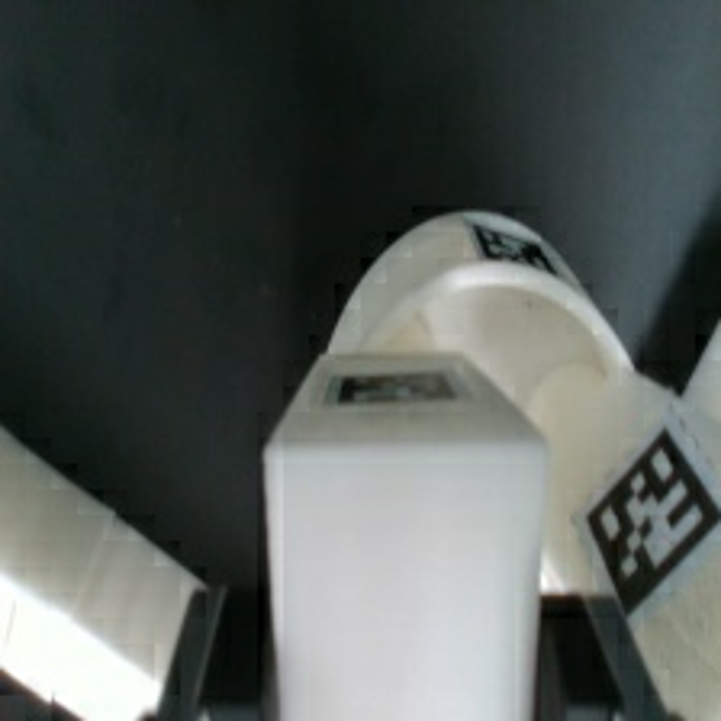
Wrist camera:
[INFO] farthest of the spot at pixel column 609, row 532 and the spot at pixel column 17, row 217: The spot at pixel column 17, row 217
[INFO] the spot at pixel column 297, row 188 observed depth: 15.5 cm
[INFO] the spot at pixel column 655, row 474 depth estimate: 11.1 cm
[INFO] the spot at pixel column 616, row 349 z-depth: 13.4 cm
[INFO] the spot at pixel column 236, row 159 depth from viewpoint: 15.3 cm
[INFO] viewer distance to the spot at pixel column 568, row 146: 15.2 cm
